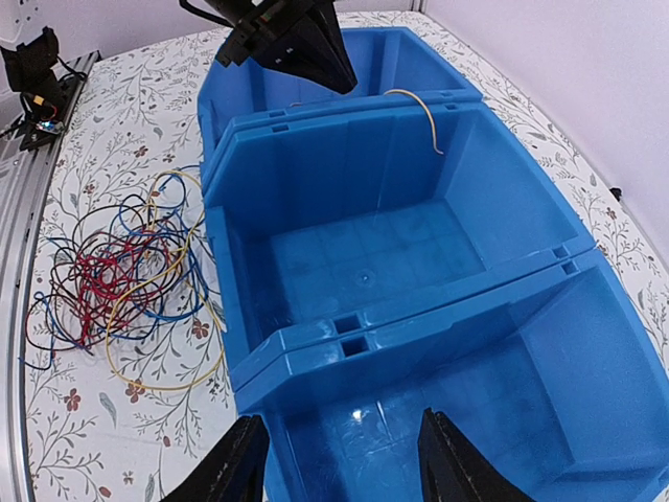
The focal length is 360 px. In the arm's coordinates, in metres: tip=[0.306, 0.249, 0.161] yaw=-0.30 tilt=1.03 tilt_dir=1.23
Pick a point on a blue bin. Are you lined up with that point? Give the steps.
Blue bin: pixel (539, 365)
Where the gripper would land if it went straight down: (325, 447)
Offset right in the picture: about 0.173 m
Offset up in the picture: about 0.047 m
Picture right, in the arm's axes = (cos(yaw), sin(yaw)) = (cos(-0.30), sin(-0.30)) = (0.955, -0.296)
Picture up, in the arm's axes = (-sin(yaw), cos(yaw)) = (0.296, 0.955)
Move = offset right * picture right + offset up * picture up = 0.173 * (0.955, -0.296) + 0.047 * (0.296, 0.955) = (0.179, -0.006) m
Goal = tip + move = (0.306, 0.249) + (0.179, -0.006) = (0.485, 0.243) m
Distance to move = sqrt(0.179^2 + (-0.006)^2) = 0.179 m
Lined up (within 0.02 m)? 0.179 >= 0.02, so no
